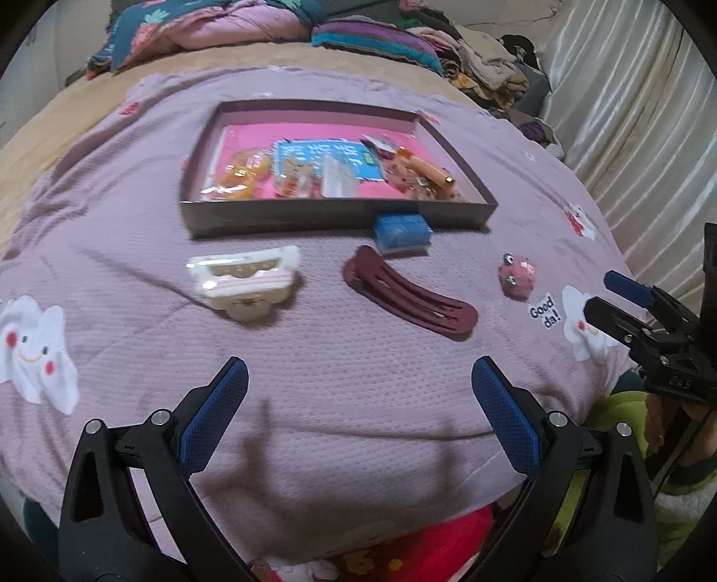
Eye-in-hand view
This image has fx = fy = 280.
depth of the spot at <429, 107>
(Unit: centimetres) 49.8cm.
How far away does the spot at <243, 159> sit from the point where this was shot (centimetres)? 24.0cm.
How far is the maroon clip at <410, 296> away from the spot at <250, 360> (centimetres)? 12.3cm.
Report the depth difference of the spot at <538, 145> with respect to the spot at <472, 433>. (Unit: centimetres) 44.9cm.
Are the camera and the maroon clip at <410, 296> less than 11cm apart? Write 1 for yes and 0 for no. 0
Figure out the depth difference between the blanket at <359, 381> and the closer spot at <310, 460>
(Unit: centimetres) 3.7cm.
